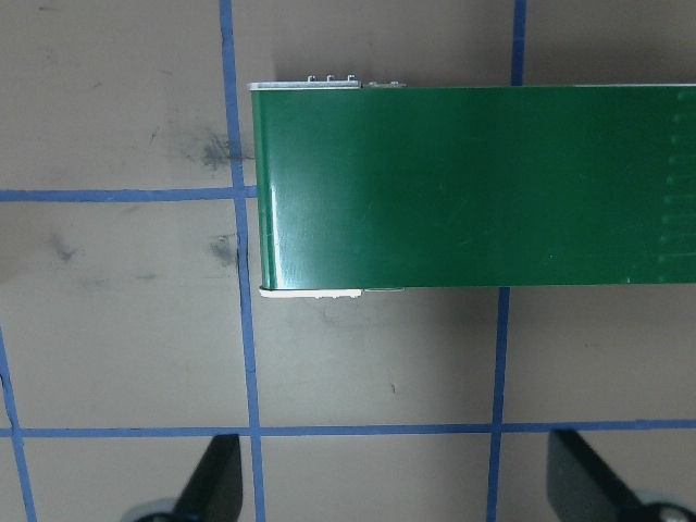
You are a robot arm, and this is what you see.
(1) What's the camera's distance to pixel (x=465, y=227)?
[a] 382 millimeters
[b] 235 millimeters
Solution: [a] 382 millimeters
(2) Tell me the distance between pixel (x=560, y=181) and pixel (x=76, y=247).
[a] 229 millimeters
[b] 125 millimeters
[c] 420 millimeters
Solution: [c] 420 millimeters
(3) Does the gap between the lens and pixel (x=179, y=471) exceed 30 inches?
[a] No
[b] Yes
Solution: [a] No
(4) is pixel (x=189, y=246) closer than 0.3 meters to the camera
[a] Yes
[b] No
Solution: [b] No
